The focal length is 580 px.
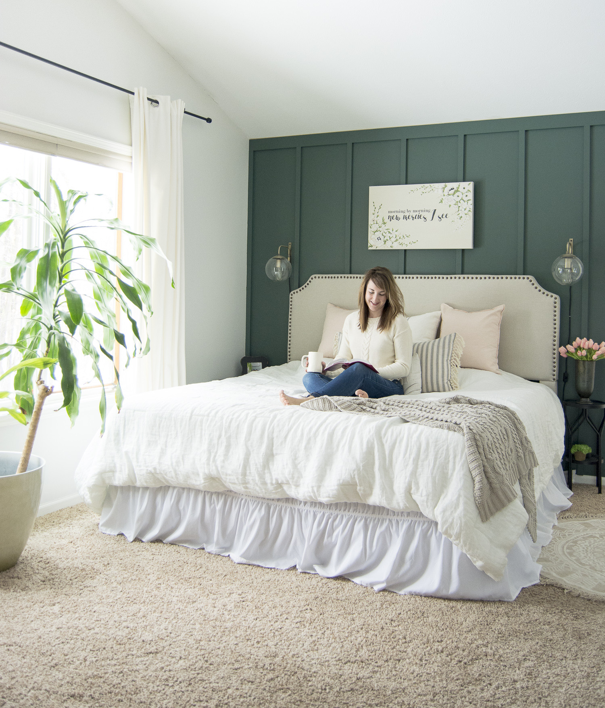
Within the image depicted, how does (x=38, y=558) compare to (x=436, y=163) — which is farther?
(x=436, y=163)

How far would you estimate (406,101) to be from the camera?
3902 mm

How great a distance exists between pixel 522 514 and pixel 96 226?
1988 millimetres

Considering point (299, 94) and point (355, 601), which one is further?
point (299, 94)

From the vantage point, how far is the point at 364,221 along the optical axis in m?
4.34

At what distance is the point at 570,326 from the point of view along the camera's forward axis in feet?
12.4

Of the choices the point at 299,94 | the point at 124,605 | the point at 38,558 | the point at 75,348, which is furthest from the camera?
the point at 299,94

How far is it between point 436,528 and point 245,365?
275 cm

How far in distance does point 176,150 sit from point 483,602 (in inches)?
121

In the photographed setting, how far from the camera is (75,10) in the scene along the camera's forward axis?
307 centimetres

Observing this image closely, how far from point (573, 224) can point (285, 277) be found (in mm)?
1979

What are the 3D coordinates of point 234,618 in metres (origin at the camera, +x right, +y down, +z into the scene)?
(-0.23, 0.87, 1.92)

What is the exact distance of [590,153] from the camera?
3713 mm

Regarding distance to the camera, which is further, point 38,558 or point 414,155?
point 414,155

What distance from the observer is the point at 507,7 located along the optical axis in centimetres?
297

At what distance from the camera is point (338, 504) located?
224cm

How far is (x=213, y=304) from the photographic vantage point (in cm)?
433

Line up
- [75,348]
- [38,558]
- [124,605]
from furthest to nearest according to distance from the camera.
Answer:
1. [75,348]
2. [38,558]
3. [124,605]

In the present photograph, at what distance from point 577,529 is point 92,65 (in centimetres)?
349

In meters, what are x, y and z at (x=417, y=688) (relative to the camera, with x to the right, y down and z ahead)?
(0.31, 0.89, 1.55)

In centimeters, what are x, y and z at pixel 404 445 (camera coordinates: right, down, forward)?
(36, 32, 207)

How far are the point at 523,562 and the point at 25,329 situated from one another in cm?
214

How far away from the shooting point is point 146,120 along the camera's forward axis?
11.4ft
